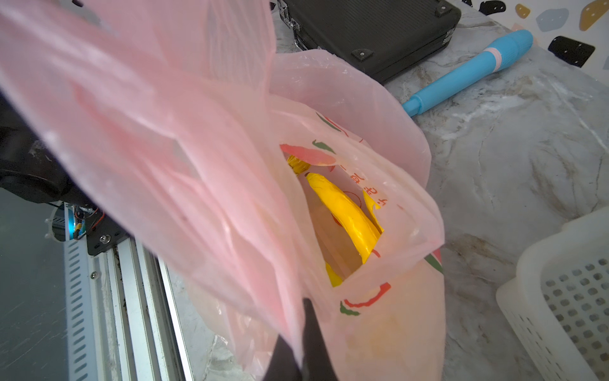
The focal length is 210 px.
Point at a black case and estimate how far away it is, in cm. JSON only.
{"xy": [381, 35], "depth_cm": 34.4}
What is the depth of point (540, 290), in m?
0.158
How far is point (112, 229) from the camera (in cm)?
34.5
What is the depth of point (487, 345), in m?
0.231
